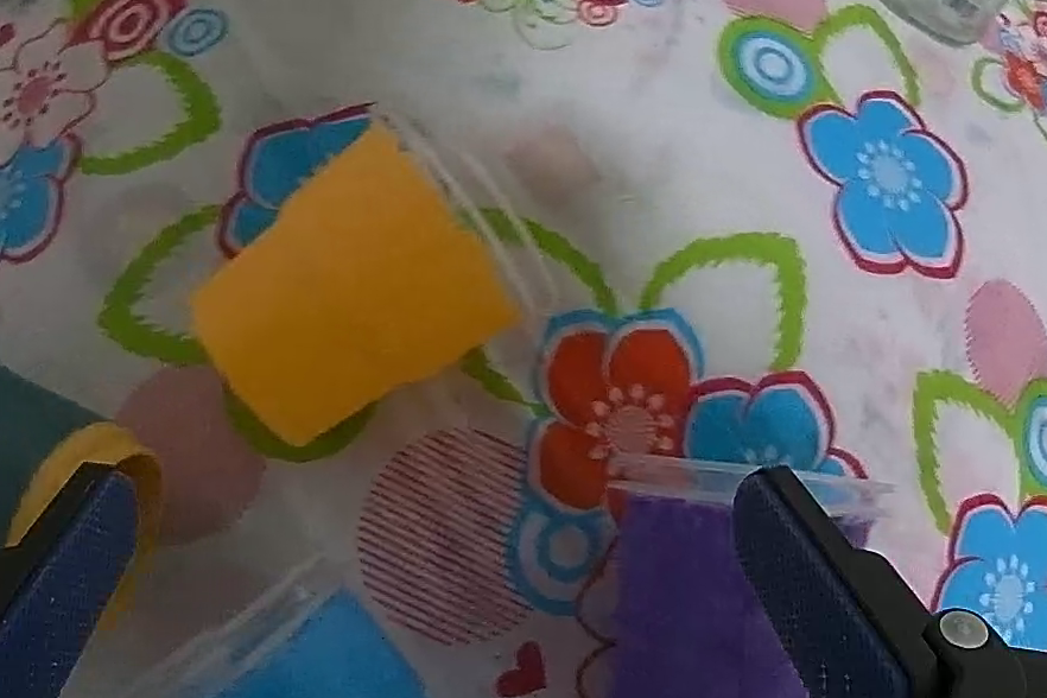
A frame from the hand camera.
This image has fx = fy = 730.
Q1. If the camera were pointing due north, would the orange cup seen at <357, 309> be east or west of the purple cup seen at <687, 628>?
A1. west

Q2. A guess about which side of the orange cup seen at <357, 309> the purple cup seen at <687, 628> is on turned out incorrect. Which side was guessed, left or right?
A2. left

Q3. Measuring in pixels up from the bottom edge of the photo, is the orange cup seen at <357, 309> at a greater height than the purple cup seen at <687, 628>?
A3. yes

